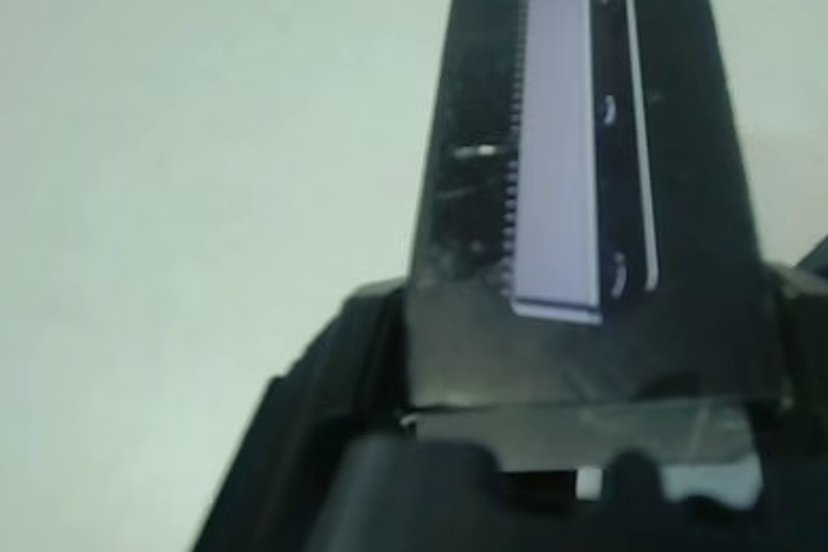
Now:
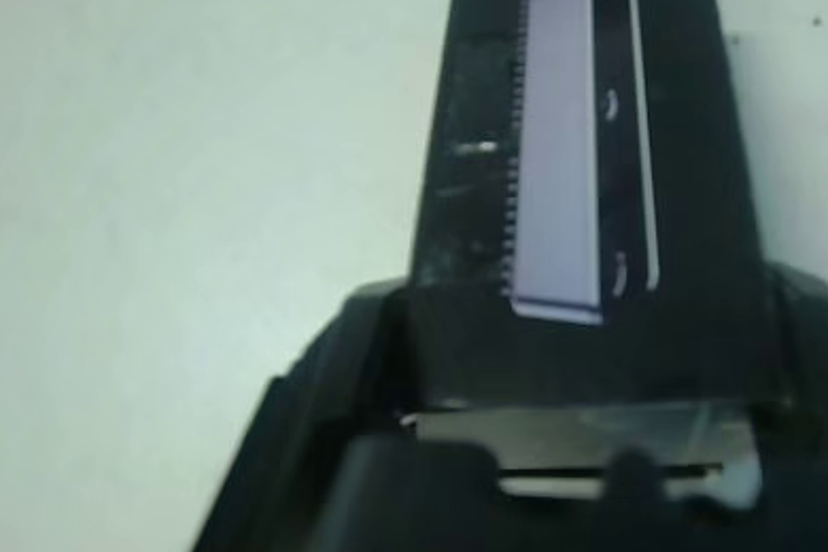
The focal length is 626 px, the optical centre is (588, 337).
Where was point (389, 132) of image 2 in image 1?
hidden
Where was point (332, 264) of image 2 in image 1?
hidden
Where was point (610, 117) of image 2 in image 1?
moved
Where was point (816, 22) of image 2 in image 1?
hidden
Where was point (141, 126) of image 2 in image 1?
[204, 263]
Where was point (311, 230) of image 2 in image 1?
hidden
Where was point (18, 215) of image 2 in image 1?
[83, 316]
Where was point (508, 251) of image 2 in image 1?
moved
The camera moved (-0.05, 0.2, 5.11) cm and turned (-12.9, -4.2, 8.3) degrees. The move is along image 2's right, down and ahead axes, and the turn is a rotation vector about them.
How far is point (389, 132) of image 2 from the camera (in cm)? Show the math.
Same point in image 1: hidden, so can't triangulate
Depth ~ 17.5 cm
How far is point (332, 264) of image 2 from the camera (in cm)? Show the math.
Same point in image 1: hidden, so can't triangulate
Depth ~ 16.5 cm
